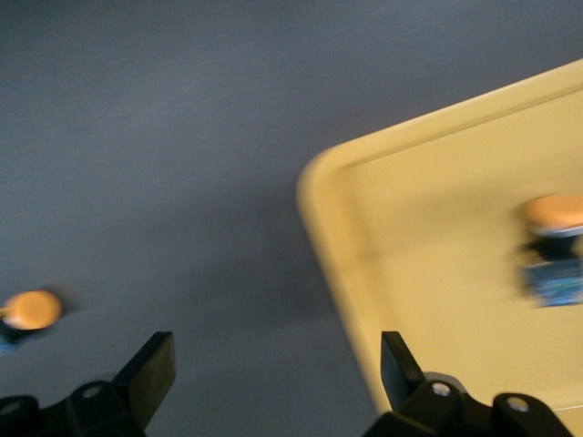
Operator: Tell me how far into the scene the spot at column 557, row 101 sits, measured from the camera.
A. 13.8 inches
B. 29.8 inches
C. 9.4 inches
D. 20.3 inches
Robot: C
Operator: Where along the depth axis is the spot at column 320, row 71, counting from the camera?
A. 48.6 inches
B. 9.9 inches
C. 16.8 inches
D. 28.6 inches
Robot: B
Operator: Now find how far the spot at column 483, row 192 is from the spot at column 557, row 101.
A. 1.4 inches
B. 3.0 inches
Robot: B
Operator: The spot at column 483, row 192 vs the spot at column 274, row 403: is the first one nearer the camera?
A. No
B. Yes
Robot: B
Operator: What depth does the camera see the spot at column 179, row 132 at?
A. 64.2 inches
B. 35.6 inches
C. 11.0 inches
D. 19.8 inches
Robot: C
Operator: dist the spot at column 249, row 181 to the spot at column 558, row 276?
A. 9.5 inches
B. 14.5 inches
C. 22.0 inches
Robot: A
